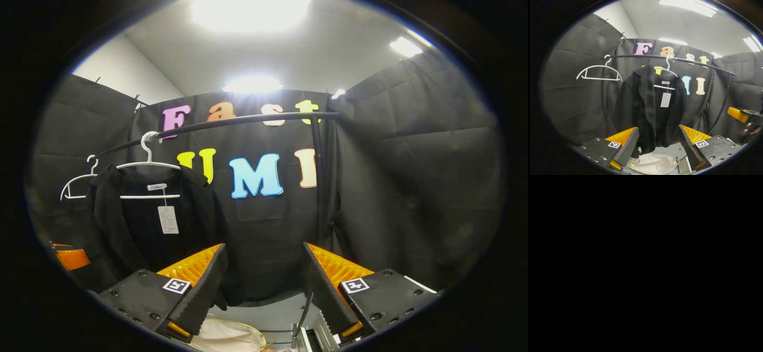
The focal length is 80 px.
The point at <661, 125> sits 44.4cm from the camera.
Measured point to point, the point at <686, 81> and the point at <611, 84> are 110.7cm apart.
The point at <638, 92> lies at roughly 28.4cm from the camera.
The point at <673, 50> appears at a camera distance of 108.8cm.
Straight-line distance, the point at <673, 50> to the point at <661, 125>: 122.5cm.
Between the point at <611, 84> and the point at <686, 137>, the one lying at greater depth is the point at <611, 84>.
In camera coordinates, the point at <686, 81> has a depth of 93.7cm.
